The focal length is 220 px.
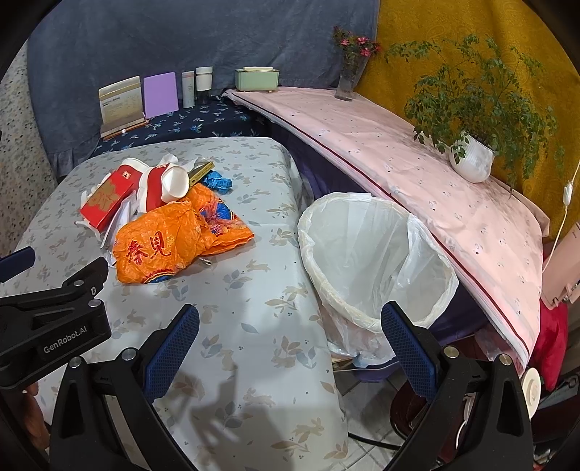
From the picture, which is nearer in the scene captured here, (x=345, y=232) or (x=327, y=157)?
(x=345, y=232)

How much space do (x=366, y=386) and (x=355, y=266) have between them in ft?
2.263

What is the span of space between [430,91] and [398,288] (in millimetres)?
652

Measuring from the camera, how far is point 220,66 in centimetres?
80.0

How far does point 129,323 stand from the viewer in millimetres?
199

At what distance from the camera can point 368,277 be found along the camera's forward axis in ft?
1.564

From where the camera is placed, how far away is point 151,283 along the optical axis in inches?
9.44

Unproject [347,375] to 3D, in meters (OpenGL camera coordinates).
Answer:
(0.242, -0.579, -0.844)

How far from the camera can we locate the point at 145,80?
2.181ft

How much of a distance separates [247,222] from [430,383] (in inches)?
11.94

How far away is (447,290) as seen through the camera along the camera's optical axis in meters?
0.252

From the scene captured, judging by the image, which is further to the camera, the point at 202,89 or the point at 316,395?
the point at 202,89

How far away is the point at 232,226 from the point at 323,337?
18.6 centimetres

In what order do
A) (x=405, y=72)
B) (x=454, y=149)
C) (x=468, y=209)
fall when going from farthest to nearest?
1. (x=405, y=72)
2. (x=454, y=149)
3. (x=468, y=209)

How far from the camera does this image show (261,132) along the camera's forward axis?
2.814 ft

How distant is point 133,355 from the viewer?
6.0 centimetres

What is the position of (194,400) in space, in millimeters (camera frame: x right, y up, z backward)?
(-93, -150, -163)
